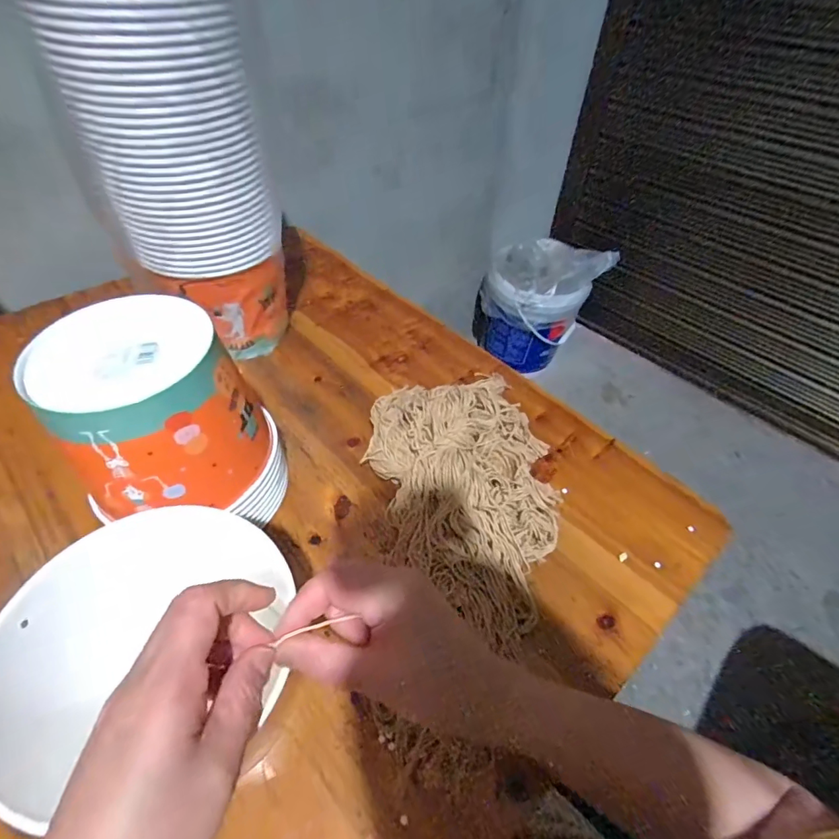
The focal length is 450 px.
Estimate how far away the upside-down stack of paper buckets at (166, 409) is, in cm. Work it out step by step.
Opposite edges: (118, 297), (260, 526)
Physical size ≈ 23.9 cm
Size in pixels = √((260 − 118)² + (526 − 297)²) = 269 px
Distance = focal length × physical size ÷ size in pixels = 450 × 23.9 ÷ 269 = 40.0 cm
